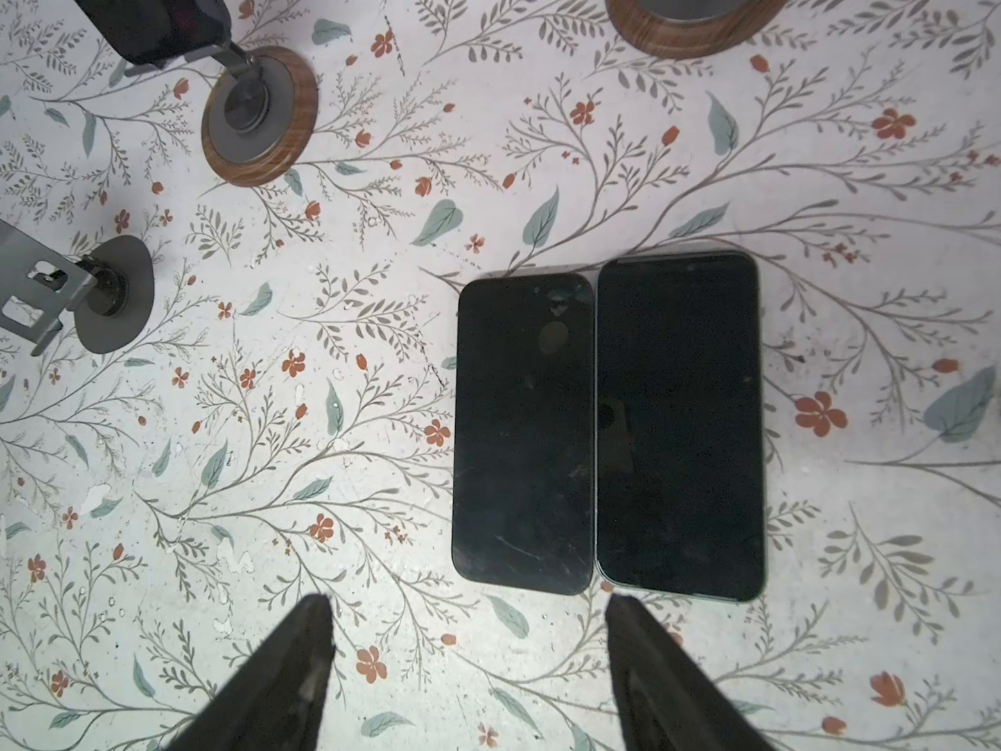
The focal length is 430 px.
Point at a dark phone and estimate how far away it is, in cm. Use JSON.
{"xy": [523, 424], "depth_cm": 21.8}
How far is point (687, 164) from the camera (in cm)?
21.7
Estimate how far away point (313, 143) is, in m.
0.286
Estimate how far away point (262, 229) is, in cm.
29.0
